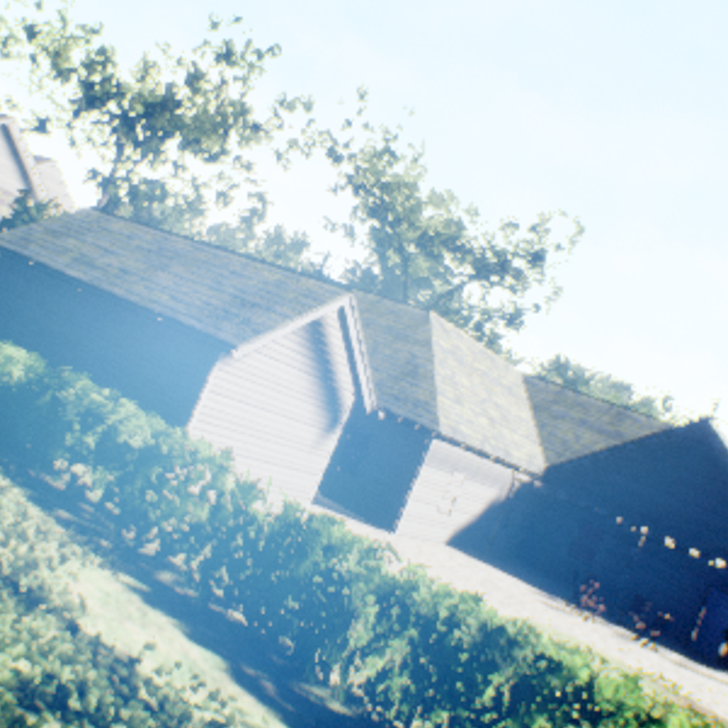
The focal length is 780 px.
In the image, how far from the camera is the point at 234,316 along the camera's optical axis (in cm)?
1709

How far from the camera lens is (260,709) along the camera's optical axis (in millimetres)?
8253

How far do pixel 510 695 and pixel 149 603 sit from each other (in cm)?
438

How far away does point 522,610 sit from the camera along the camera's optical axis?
69.9 ft

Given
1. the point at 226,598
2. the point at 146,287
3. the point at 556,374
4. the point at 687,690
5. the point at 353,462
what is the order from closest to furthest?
1. the point at 226,598
2. the point at 146,287
3. the point at 687,690
4. the point at 353,462
5. the point at 556,374

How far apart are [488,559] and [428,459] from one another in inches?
233

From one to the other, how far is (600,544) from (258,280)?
749 inches

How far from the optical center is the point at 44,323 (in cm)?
2003

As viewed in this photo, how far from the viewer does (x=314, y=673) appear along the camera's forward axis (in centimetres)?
941

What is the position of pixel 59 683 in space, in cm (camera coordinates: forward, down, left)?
(572, 232, 224)

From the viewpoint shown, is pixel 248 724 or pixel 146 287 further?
pixel 146 287

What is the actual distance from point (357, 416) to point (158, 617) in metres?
17.1

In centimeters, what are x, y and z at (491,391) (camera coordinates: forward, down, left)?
(3265, 106, -519)

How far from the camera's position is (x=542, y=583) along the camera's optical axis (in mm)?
28227

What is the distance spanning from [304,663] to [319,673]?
56 centimetres

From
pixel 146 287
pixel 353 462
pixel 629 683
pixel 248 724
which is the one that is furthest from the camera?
pixel 353 462

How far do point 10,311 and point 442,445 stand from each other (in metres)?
13.6

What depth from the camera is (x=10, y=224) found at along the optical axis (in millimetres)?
34329

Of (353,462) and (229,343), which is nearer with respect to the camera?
(229,343)

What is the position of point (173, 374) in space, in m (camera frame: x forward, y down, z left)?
(16.96, 0.21, 4.24)

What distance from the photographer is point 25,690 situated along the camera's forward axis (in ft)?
18.6

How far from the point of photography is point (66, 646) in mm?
6707

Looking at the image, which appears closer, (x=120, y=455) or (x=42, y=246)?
(x=120, y=455)
